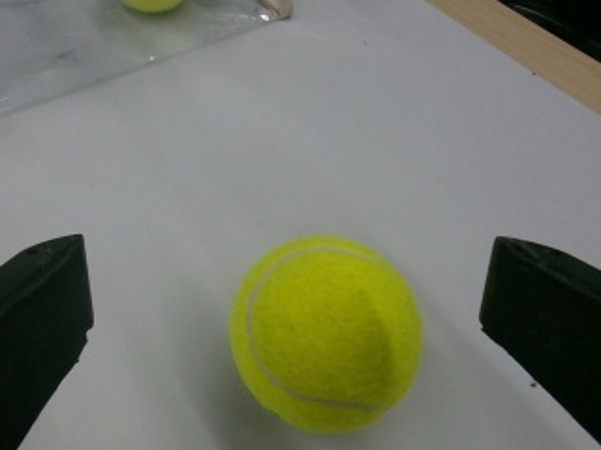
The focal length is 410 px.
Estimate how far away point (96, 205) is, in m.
0.209
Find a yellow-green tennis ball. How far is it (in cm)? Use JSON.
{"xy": [325, 321], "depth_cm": 11.7}
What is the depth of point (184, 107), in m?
0.249
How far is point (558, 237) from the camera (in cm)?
21.4
